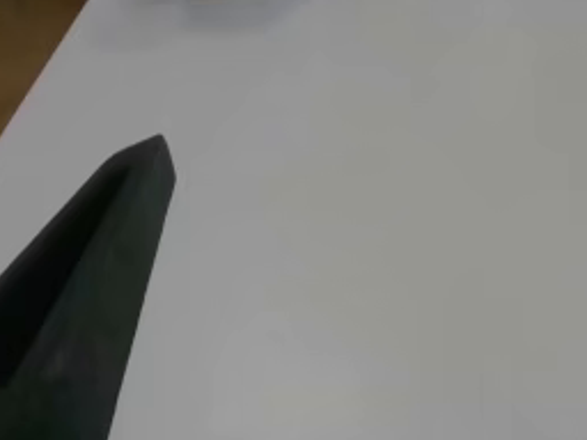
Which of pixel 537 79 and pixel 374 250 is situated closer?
pixel 374 250

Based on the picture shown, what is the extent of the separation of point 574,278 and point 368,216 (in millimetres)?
94

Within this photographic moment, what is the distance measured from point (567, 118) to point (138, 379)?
0.224 m

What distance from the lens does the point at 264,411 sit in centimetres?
27.1

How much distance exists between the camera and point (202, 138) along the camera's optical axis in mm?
400

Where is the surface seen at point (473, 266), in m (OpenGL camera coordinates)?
(0.073, -0.019, -0.292)

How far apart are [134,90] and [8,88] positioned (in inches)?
70.50

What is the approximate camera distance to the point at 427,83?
0.389 meters

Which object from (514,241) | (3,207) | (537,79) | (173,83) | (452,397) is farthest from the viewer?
(173,83)

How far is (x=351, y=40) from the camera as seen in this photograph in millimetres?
438

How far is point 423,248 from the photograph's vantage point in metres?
0.307

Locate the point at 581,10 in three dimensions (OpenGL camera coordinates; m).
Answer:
(0.166, 0.121, -0.404)

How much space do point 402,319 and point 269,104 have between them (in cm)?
17.1

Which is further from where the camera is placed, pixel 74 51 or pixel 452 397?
pixel 74 51

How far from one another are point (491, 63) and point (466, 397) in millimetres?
205

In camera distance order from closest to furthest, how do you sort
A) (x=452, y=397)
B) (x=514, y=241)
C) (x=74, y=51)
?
(x=452, y=397)
(x=514, y=241)
(x=74, y=51)

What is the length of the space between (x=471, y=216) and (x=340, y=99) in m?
0.118

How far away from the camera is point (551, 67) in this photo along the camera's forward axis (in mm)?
373

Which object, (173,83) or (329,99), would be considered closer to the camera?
(329,99)

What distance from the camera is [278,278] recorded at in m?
0.315

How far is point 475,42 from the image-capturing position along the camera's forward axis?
1.331 ft

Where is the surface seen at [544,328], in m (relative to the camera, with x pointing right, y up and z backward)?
(0.092, -0.040, -0.263)

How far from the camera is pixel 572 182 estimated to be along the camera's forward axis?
311mm
